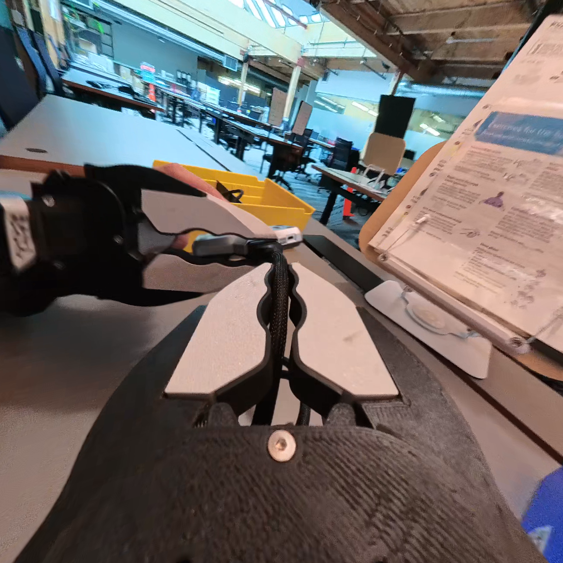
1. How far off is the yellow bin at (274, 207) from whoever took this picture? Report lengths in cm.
Roughly 44.8 cm from the viewpoint.
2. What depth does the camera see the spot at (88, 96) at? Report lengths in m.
Roughly 2.140 m.
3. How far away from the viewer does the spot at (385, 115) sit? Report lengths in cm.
About 168.2 cm.
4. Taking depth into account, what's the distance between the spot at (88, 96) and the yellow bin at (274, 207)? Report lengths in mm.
That's roughly 2869 mm.
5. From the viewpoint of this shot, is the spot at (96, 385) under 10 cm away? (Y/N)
N
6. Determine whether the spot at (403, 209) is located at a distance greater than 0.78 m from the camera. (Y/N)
N
